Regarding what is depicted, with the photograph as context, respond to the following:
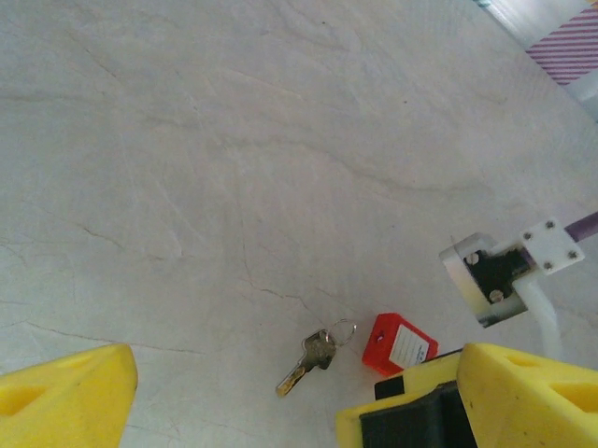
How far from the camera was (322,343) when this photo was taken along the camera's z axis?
247 mm

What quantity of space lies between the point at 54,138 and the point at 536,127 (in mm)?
523

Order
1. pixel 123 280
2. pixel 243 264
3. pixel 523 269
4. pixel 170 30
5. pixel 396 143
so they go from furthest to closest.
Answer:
1. pixel 396 143
2. pixel 170 30
3. pixel 243 264
4. pixel 123 280
5. pixel 523 269

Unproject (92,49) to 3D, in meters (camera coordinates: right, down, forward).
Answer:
(-0.126, -0.110, 0.227)

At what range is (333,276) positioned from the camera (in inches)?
10.42

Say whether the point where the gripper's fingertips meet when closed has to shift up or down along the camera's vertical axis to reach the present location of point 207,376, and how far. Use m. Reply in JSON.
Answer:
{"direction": "down", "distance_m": 0.051}

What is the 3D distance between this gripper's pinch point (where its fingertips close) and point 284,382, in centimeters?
14.9

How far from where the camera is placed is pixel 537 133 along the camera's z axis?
46.3 cm

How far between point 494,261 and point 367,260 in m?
0.126

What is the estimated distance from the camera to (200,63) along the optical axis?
26.1 cm

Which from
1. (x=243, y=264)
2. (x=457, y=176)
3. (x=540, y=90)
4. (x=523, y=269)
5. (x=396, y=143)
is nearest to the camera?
(x=523, y=269)

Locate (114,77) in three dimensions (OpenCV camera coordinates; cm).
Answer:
(-11.3, -9.3, 22.9)

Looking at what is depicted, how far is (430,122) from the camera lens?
365 millimetres

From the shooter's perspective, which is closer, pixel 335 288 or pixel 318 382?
pixel 318 382

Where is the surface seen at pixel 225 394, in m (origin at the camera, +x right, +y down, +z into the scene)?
(-0.039, 0.097, 0.210)

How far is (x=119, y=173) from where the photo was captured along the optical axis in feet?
0.707

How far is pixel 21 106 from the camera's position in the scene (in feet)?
0.658

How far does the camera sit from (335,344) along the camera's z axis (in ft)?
0.824

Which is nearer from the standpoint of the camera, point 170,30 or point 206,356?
point 206,356

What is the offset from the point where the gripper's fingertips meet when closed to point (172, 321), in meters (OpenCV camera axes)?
(-0.070, 0.020, 0.115)

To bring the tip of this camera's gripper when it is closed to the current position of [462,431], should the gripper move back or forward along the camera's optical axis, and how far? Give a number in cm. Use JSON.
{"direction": "forward", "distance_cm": 5.1}

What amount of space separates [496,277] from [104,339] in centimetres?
19.4

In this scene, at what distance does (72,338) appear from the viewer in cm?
18.4

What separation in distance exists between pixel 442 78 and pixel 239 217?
0.963ft

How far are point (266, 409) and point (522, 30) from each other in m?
0.574

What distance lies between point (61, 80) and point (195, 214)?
0.110 meters

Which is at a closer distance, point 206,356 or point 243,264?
point 206,356
